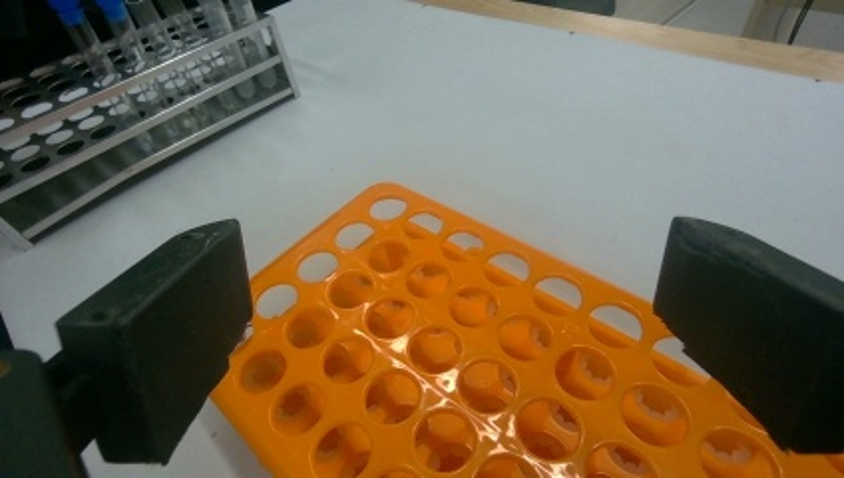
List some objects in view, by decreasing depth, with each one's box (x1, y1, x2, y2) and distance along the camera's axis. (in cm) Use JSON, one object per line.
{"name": "glass test tube", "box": [157, 0, 239, 112], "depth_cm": 35.0}
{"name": "glass test tube", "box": [125, 0, 209, 123], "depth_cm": 34.1}
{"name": "glass test tube", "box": [98, 0, 167, 112], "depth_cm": 31.6}
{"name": "metal test tube rack", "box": [0, 10, 299, 249], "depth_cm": 31.0}
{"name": "glass test tube", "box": [48, 0, 153, 151], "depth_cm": 29.9}

